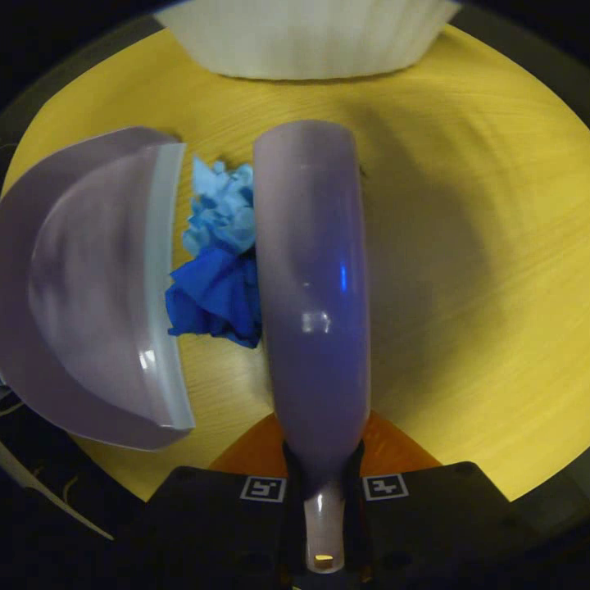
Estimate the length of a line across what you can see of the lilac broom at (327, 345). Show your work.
Physical size ≈ 4.0 cm
Opposite edges: (266, 349), (370, 343)
Size in the image = √((370 - 266)² + (349 - 343)²) = 104 px
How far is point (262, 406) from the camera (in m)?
0.161
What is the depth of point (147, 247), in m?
0.147
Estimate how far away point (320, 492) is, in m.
0.090
